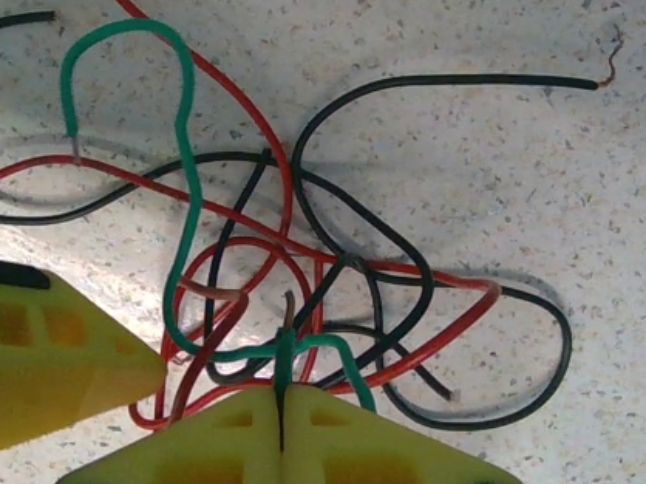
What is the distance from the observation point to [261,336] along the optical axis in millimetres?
236

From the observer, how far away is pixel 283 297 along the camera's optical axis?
0.231m

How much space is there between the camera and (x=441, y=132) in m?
0.216

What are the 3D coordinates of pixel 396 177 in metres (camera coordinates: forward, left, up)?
(0.220, -0.026, 0.024)

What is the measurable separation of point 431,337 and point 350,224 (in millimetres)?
51

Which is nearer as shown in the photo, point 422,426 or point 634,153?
point 634,153

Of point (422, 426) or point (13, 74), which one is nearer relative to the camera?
point (13, 74)

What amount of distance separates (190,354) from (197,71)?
109 mm

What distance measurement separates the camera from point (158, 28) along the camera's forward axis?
20.3cm

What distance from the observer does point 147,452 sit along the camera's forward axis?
71 millimetres

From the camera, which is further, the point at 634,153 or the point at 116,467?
the point at 634,153

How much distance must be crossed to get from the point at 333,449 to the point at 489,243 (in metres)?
0.167

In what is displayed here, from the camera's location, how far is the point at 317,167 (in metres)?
0.218

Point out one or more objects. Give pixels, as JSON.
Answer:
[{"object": "green cable", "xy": [186, 143]}]

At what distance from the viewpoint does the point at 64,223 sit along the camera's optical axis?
0.222 meters

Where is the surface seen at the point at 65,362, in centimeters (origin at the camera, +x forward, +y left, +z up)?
(12.6, 5.5, -2.6)

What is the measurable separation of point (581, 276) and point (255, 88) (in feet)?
0.453

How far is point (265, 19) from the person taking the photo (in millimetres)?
203
